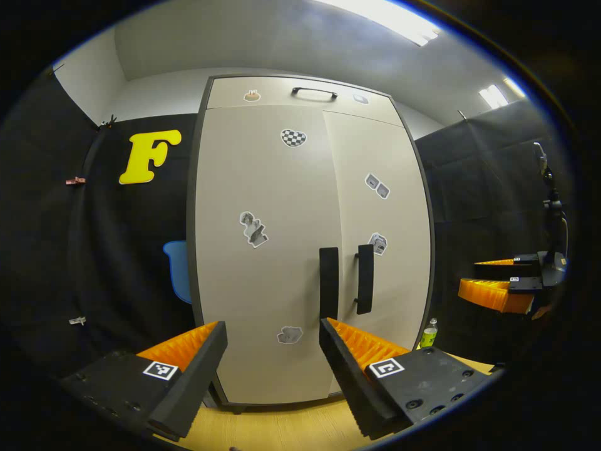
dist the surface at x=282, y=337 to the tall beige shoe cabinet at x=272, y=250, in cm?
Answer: 19 cm.
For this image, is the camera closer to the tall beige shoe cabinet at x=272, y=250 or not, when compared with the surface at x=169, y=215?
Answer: Yes.
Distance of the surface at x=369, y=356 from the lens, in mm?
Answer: 83 mm.
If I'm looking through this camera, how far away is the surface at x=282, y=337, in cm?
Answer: 31 cm.
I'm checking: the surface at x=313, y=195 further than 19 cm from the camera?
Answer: Yes.
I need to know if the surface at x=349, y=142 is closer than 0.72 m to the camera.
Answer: Yes.
